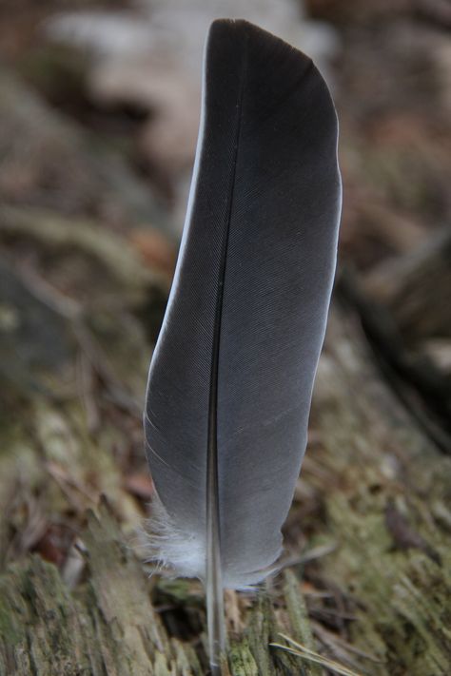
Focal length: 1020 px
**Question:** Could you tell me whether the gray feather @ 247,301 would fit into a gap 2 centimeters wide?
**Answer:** No

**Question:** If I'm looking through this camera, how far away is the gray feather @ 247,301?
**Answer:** 21.1 centimeters

